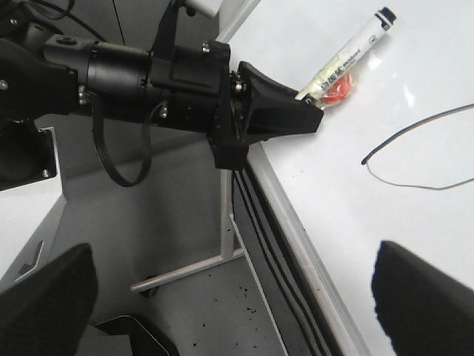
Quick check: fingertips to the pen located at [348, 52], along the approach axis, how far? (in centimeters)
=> Approx. 20.5 cm.
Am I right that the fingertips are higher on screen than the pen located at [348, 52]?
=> No.
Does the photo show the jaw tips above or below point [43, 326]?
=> In the photo, the jaw tips are above point [43, 326].
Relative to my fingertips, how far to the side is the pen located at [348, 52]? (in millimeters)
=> That's 89 mm right.
